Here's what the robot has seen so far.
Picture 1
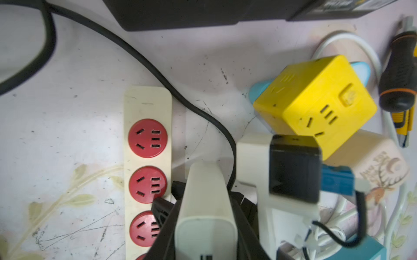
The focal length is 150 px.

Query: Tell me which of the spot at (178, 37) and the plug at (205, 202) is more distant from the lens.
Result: the spot at (178, 37)
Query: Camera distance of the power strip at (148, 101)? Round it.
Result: 6 inches
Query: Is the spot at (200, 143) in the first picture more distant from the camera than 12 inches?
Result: no
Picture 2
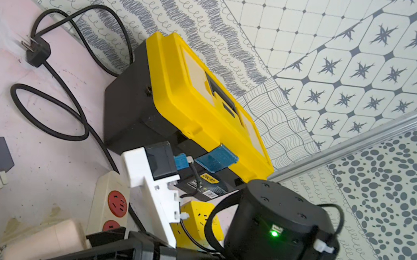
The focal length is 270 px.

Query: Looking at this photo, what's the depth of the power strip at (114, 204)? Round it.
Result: 14 inches
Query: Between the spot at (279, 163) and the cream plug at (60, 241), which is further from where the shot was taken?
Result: the spot at (279, 163)
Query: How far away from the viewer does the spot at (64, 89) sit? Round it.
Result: 16 inches
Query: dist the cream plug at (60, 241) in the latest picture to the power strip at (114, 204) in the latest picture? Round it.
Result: 6 inches
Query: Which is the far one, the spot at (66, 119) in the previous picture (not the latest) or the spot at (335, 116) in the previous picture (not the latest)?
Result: the spot at (66, 119) in the previous picture (not the latest)
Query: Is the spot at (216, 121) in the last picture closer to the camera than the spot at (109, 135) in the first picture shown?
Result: no
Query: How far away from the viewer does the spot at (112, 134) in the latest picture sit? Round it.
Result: 17 inches
